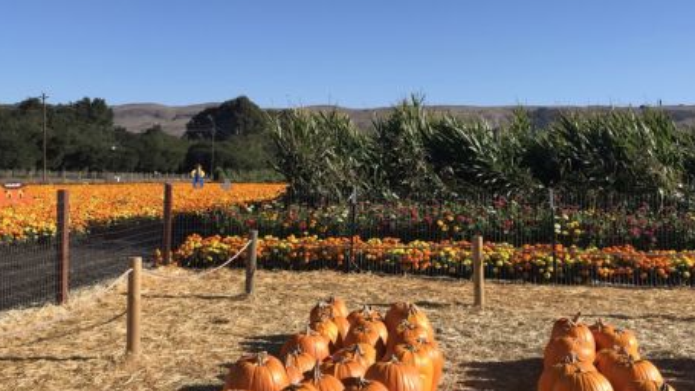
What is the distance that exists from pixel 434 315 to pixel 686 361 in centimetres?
273

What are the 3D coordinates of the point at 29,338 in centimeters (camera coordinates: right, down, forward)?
(-314, 141, 664)

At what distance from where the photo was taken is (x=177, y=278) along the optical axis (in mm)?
10276

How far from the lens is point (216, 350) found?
644 centimetres

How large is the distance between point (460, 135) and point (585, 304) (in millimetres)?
6836

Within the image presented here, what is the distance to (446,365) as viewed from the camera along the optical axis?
6.12m

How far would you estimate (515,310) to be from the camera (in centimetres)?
850

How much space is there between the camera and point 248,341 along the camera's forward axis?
22.5 ft

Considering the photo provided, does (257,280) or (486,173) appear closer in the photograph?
(257,280)

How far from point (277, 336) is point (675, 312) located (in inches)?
192

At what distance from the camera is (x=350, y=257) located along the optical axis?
1145 cm

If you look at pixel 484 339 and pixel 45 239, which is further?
pixel 45 239

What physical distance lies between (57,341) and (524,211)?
872 centimetres

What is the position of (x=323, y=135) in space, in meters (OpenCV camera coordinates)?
(-0.57, -1.38, 15.98)

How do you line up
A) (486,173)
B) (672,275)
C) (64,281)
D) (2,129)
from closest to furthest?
(64,281) < (672,275) < (486,173) < (2,129)

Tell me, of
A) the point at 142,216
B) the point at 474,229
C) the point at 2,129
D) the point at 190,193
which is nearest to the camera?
the point at 474,229

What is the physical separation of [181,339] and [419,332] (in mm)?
2619

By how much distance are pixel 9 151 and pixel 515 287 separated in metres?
65.6

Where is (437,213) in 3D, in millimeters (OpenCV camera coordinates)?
(1658, 330, 12904)

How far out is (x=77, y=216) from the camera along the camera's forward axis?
16.8 metres

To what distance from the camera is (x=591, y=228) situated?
39.6 ft

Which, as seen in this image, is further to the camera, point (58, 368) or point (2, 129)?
point (2, 129)

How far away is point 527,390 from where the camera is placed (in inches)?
215
